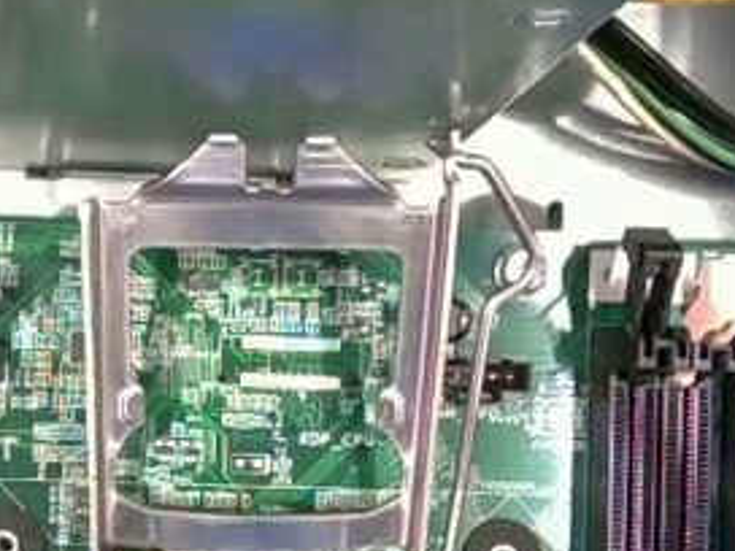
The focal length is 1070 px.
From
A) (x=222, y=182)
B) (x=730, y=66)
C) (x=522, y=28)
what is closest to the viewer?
(x=522, y=28)

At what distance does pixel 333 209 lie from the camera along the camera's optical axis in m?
0.138

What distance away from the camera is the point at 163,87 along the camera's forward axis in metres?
0.120

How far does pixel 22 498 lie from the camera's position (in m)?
0.153

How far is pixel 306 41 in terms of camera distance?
105 millimetres

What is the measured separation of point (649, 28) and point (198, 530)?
10.9 centimetres

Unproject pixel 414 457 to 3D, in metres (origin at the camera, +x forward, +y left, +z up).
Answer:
(0.151, -0.006, -0.026)

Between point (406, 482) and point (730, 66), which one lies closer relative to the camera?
point (406, 482)

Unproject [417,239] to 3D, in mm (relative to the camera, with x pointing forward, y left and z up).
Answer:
(141, -6, 4)

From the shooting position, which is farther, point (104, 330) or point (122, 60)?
point (104, 330)

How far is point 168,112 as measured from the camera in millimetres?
131

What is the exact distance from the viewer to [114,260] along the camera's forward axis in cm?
13.7

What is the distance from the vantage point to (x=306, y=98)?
0.414 feet

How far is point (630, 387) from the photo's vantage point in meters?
0.166

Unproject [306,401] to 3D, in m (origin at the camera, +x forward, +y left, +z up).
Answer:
(0.162, 0.009, -0.019)

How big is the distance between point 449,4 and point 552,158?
8.8cm

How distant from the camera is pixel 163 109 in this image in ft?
0.424

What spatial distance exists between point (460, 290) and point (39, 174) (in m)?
0.067

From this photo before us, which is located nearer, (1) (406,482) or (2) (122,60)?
(2) (122,60)

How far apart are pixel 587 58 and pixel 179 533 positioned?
0.091 metres

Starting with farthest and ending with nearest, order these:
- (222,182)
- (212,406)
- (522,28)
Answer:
(212,406)
(222,182)
(522,28)

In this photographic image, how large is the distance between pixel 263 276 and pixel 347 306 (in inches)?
0.53

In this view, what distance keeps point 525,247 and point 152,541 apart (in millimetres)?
67
